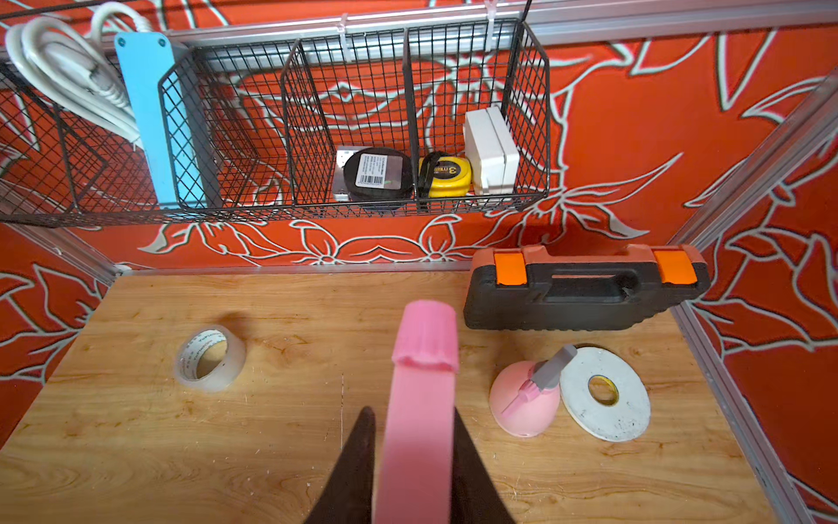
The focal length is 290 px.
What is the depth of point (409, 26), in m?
0.282
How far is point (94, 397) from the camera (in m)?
0.502
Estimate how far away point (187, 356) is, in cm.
49.6
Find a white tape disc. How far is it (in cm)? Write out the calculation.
Location: (618, 422)
Edge pixels: (584, 428), (628, 365)
Span in pixels = √((628 − 584)² + (428 − 365)²) = 77 px
Real span ≈ 12.1 cm
Depth = focal length × real span / span in pixels = 290 × 12.1 / 77 = 45.6 cm
